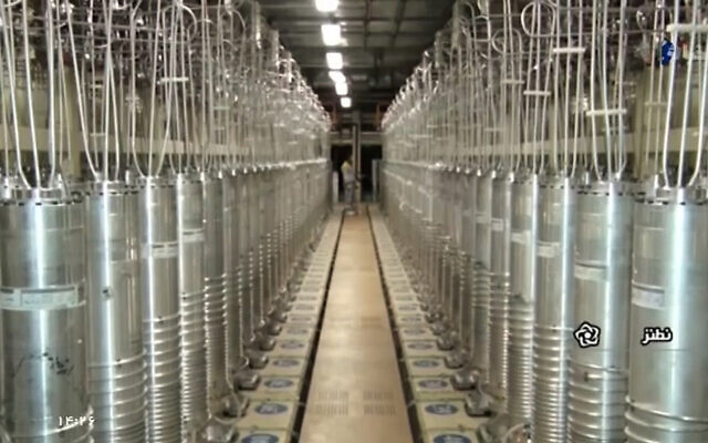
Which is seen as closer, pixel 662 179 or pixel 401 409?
pixel 662 179

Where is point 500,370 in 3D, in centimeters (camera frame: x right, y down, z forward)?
(79, 80, 432)

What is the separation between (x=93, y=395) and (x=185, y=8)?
6.03ft

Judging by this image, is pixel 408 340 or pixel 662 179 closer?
pixel 662 179

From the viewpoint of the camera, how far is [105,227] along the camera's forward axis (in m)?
2.70

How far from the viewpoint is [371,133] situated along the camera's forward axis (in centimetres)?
2412

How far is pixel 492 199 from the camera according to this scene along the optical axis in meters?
4.36

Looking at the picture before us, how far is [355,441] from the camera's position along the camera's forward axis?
4.68 metres

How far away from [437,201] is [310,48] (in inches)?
264

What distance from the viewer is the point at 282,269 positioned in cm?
787

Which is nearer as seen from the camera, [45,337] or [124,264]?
[45,337]

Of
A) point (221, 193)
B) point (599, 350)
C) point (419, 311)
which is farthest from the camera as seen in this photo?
point (419, 311)

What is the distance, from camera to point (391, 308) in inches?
328

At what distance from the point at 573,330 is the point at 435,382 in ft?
7.82

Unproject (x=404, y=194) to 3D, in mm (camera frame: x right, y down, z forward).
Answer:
(729, -393, 11664)

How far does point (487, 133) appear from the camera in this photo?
526 centimetres

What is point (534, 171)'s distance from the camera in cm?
374

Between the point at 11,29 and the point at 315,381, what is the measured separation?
3.90 m

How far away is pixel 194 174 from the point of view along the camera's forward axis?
397cm

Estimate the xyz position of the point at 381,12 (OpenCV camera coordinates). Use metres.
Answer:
(0.35, -2.72, 10.49)

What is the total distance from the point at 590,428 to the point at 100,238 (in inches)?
70.4

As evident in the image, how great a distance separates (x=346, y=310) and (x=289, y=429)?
13.3 ft

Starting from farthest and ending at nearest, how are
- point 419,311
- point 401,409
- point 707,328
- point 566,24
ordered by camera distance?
point 419,311, point 401,409, point 566,24, point 707,328
